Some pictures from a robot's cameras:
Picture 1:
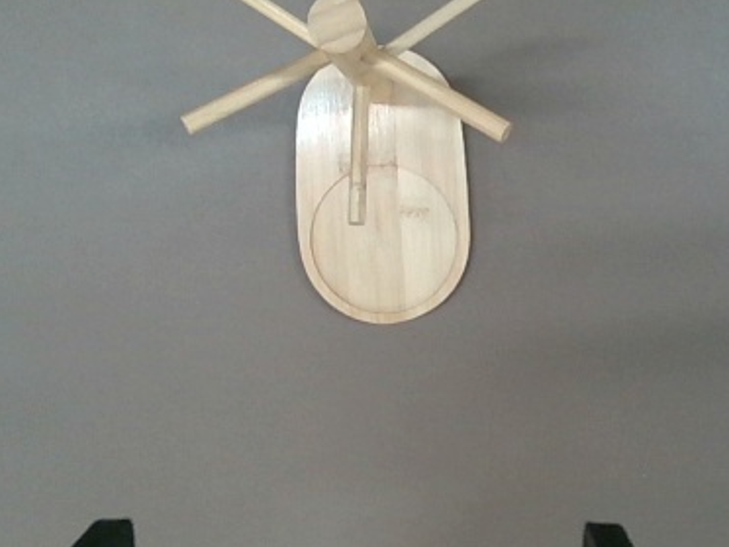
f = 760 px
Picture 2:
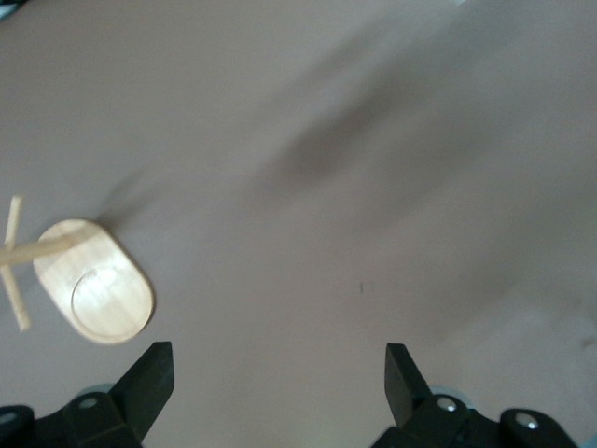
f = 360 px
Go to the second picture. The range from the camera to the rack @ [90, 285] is 23 in.
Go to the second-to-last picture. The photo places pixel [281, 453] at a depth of 26 in.
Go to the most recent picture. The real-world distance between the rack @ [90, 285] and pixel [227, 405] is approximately 12 in.
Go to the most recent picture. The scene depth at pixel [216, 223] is 24 in.
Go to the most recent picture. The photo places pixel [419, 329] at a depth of 26 in.
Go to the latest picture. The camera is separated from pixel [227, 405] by 25 in.
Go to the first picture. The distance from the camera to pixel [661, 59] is 23 in.
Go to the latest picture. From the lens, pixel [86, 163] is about 23 in away.
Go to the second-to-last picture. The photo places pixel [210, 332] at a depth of 25 in.
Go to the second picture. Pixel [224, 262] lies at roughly 24 in from the camera.
